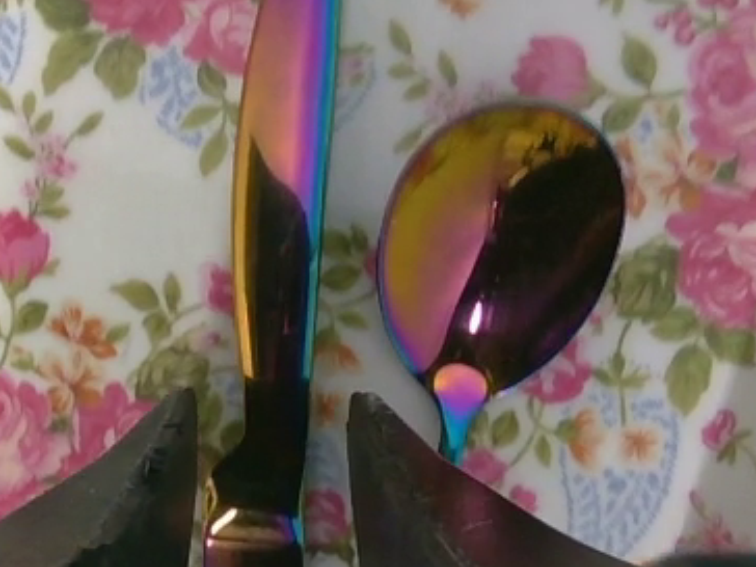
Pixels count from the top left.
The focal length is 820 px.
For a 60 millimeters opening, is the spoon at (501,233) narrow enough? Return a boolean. true
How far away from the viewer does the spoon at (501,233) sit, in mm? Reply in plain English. The camera sees the spoon at (501,233) at a depth of 125 millimeters.
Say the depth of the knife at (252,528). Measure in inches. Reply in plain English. In camera coordinates, the knife at (252,528) has a depth of 5.7 inches.
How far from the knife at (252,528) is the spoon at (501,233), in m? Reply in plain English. The vector from the spoon at (501,233) to the knife at (252,528) has a length of 0.067 meters.
